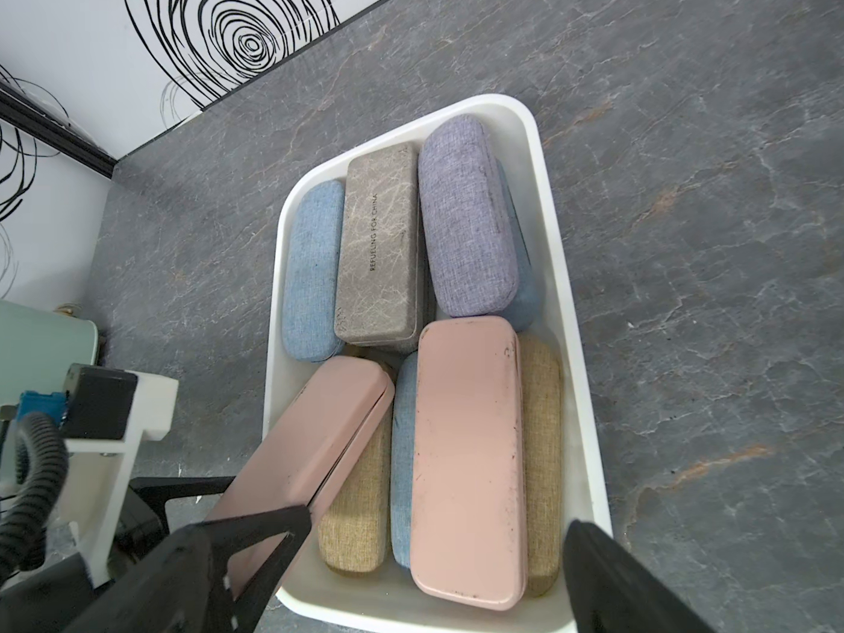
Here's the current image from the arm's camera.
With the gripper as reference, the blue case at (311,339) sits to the left.
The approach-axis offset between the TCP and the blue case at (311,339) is 233 millimeters.
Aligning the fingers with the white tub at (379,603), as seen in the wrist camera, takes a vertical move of 201 millimeters down.
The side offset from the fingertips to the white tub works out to 6 millimeters to the left.
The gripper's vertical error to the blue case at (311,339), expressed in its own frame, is 81 millimeters down.
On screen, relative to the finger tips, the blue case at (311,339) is higher.
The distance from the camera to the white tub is 277 millimeters.
